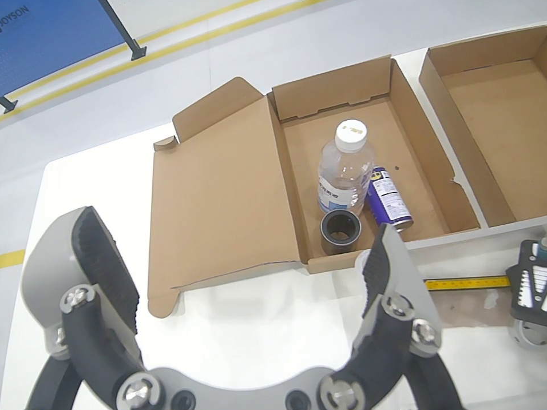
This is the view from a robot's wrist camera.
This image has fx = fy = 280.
How wide does the bottle measure?
A: 2.1 centimeters
B: 9.9 centimeters
C: 5.9 centimeters
D: 3.5 centimeters
C

Is the bottle or the black sleeve the nearer one?
A: the bottle
B: the black sleeve
A

whats closer to the camera the can or the table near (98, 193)
A: the can
B: the table
A

